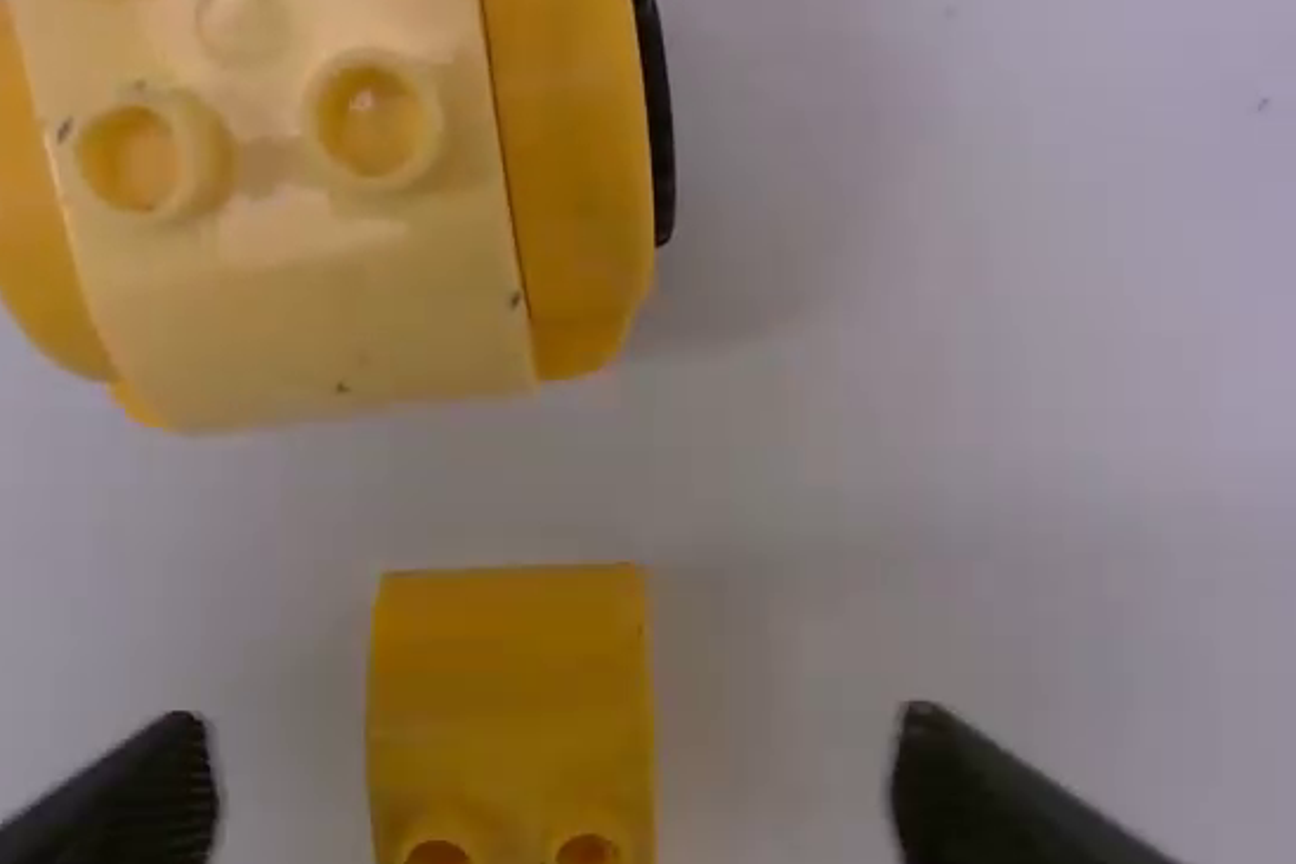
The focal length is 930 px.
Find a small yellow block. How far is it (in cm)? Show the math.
Location: (511, 657)
Opposite edges: (367, 769), (652, 769)
Apparent span = 652 − 367 = 285 px
Physical span ≈ 3.0 cm
Distance from the camera = focal length × physical span ÷ apparent span = 930 × 3.0 ÷ 285 = 9.8 cm
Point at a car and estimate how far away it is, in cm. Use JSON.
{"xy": [303, 291], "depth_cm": 6.6}
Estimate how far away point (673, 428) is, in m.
0.108
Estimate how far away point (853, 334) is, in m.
0.105
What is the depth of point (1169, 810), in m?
0.122
